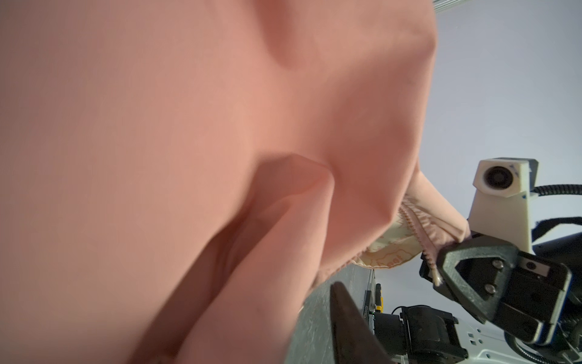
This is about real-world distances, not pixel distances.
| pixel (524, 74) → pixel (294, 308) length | 87.1 cm |
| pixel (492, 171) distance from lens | 19.7 cm |
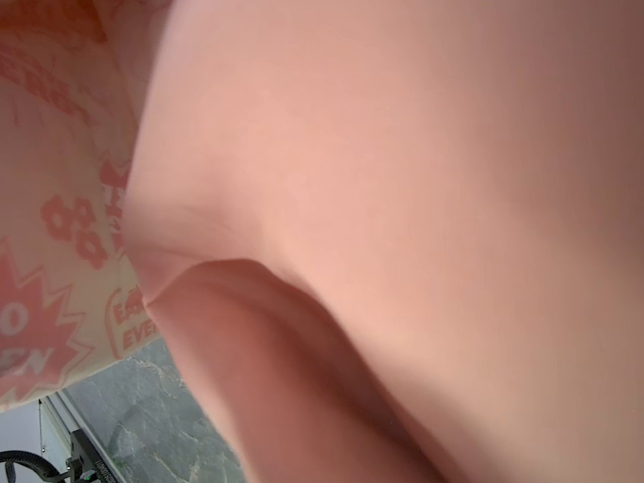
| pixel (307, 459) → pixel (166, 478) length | 25.8 cm |
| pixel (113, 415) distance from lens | 33.6 cm |
